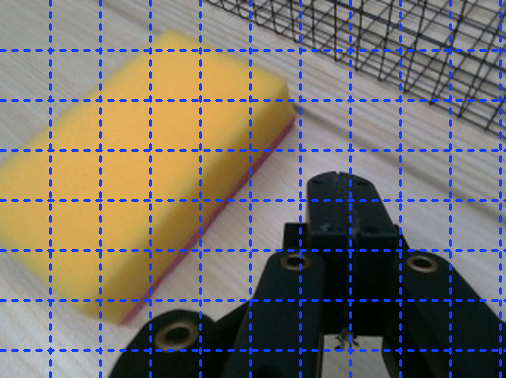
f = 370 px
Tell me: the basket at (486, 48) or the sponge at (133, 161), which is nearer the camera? The sponge
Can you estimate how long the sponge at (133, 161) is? 10.8 cm
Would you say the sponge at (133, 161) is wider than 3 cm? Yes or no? Yes
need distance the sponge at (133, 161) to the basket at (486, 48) 17.6 cm
